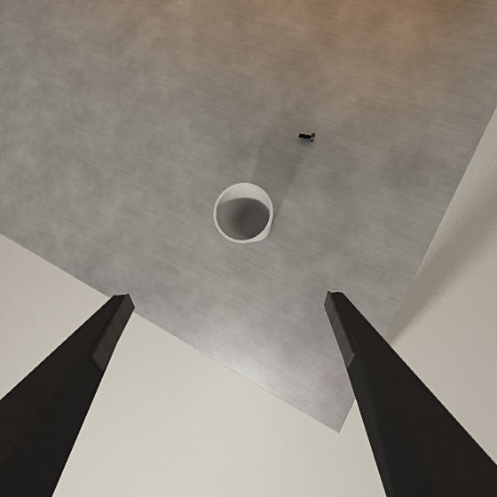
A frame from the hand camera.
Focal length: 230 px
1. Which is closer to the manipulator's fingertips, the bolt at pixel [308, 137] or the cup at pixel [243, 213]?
cup
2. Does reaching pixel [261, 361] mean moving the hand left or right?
right
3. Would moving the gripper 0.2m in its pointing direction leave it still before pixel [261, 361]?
no
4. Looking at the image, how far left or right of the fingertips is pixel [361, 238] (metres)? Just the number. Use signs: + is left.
-0.169
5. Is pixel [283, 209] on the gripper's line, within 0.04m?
no
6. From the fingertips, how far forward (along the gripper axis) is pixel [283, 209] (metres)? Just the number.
0.219
